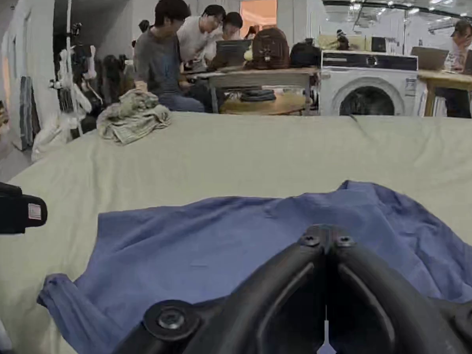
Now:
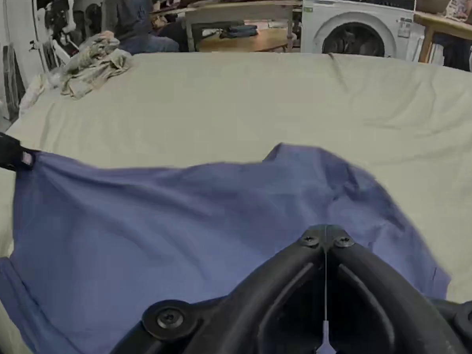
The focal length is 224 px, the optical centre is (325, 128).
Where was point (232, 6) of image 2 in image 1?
[256, 73]
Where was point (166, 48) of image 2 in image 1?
[193, 107]
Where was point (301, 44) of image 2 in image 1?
[320, 107]
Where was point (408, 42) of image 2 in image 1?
[414, 100]
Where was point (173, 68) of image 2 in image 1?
[216, 127]
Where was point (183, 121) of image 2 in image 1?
[248, 170]
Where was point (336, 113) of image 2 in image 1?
[370, 162]
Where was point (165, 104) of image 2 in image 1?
[223, 156]
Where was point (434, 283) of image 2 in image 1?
[463, 254]
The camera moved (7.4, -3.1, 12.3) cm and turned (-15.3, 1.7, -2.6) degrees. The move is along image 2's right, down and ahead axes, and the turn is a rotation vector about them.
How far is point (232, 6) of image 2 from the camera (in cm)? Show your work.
Match in image 1: (256, 73)
Lens distortion: too large to triangulate
Estimated depth: about 100.5 cm
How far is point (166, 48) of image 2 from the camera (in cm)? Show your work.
Match in image 1: (193, 107)
Lens distortion: too large to triangulate
Estimated depth: about 110.7 cm
